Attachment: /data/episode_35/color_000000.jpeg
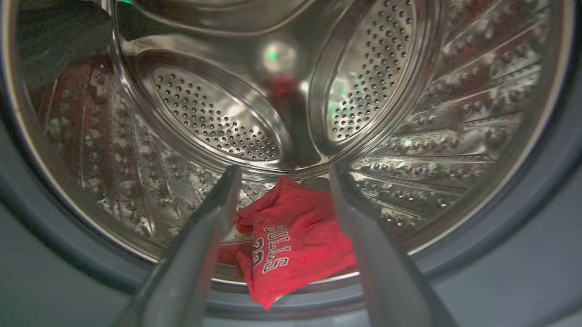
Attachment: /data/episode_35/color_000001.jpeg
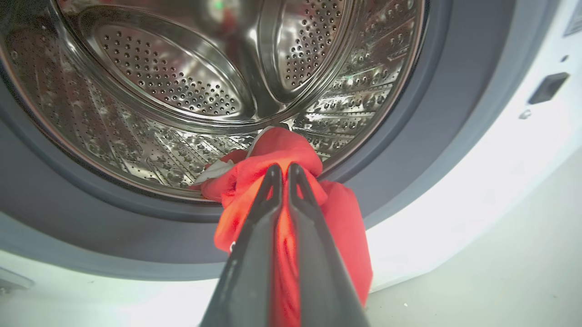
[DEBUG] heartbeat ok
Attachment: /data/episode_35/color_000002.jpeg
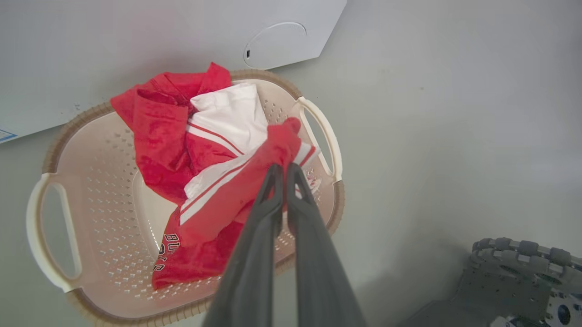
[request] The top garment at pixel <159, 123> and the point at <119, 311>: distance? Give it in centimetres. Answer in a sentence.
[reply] The estimated distance from the point at <119, 311> to the top garment at pixel <159, 123> is 19.1 centimeters.
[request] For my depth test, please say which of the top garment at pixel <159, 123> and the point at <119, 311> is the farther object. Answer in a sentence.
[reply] Between the top garment at pixel <159, 123> and the point at <119, 311>, the greater distance from the camera belongs to the top garment at pixel <159, 123>.
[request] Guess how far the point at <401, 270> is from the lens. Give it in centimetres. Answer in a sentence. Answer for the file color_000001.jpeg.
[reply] The distance between the lens and the point at <401, 270> is 38.2 centimeters.
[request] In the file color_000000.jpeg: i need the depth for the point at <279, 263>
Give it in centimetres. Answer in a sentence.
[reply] The point at <279, 263> appears at a camera distance of 22.7 centimeters.
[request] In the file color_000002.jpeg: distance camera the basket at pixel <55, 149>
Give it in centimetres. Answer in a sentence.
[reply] Seen from the camera, the basket at pixel <55, 149> lies at a depth of 22.0 centimeters.
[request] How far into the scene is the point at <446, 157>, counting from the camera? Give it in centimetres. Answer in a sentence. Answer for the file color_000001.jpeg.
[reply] Along the camera's viewing axis, the point at <446, 157> is 18.0 centimeters out.
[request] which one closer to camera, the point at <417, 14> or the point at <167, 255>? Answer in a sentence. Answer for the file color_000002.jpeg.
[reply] Of the point at <417, 14> and the point at <167, 255>, the shallower in depth is the point at <167, 255>.
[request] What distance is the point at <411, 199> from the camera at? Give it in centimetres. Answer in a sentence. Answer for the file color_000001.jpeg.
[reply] The distance between the camera and the point at <411, 199> comes out to 21.2 centimeters.
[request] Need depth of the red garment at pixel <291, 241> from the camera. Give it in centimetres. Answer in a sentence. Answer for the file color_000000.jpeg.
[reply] The camera depth at the red garment at pixel <291, 241> is 24.8 centimeters.
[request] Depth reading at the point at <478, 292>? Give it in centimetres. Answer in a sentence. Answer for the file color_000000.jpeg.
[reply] The z-distance from the camera to the point at <478, 292> is 16.0 centimeters.
